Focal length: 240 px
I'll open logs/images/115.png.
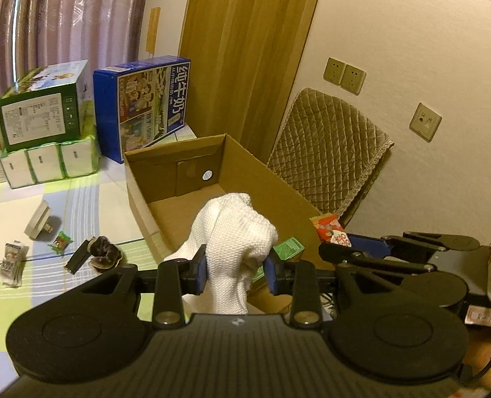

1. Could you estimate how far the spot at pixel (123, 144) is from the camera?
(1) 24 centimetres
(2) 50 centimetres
2
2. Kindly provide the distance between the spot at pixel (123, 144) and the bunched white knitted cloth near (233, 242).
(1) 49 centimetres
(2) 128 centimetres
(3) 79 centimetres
1
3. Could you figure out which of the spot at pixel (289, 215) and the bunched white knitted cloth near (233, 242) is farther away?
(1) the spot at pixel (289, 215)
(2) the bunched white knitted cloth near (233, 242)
1
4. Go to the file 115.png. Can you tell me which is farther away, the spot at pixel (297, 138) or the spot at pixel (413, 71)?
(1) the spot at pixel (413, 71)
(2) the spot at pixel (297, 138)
2
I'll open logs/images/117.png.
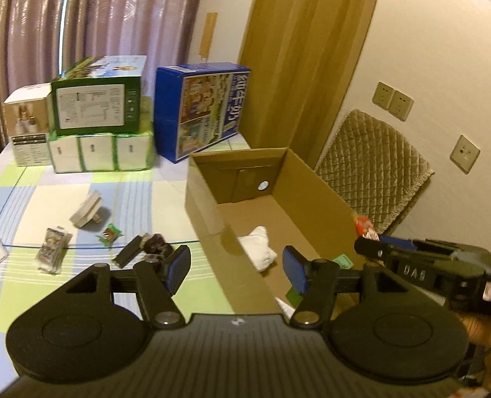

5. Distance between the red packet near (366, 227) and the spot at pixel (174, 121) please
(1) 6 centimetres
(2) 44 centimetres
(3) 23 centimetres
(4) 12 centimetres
2
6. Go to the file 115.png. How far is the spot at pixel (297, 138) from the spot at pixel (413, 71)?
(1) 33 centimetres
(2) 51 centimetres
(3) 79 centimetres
2
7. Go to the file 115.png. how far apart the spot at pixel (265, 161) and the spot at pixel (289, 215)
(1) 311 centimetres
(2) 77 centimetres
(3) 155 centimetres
2
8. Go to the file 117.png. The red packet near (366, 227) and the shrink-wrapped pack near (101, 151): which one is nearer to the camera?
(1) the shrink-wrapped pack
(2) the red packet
2
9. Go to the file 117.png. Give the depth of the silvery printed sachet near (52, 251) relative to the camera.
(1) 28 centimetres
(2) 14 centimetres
1
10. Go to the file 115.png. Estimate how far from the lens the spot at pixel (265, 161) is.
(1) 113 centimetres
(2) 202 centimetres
1
